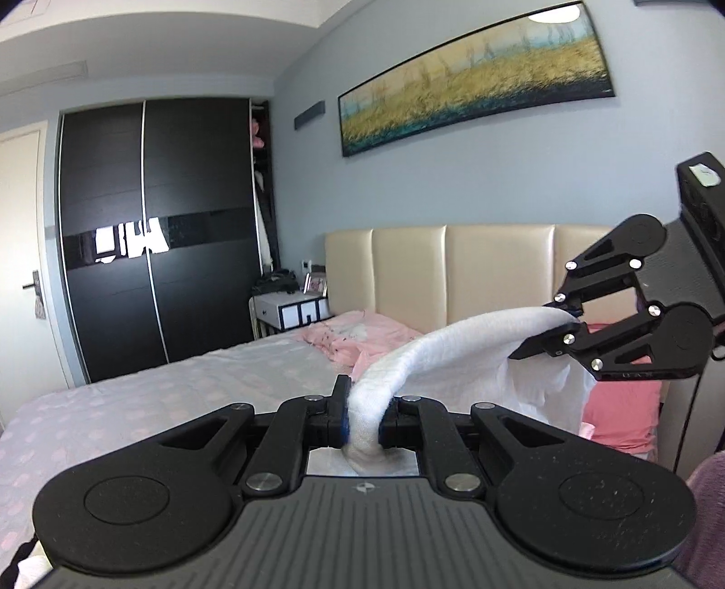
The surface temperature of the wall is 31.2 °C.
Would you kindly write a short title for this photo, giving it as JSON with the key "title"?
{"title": "Grippers Handling a White Cloth in a Bedroom"}

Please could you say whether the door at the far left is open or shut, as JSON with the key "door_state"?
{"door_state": "shut"}

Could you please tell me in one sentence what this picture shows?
Black robotic grippers hold a white cloth above a bed in a bedroom with a dark wardrobe and a long landscape painting on the wall.

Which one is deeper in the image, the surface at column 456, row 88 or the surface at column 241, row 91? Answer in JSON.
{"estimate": "surface at column 241, row 91"}

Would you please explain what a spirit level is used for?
A spirit level is used to check whether a surface is perfectly horizontal or vertical.

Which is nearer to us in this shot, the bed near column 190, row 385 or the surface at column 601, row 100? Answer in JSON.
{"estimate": "surface at column 601, row 100"}

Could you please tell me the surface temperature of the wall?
31.2 °C

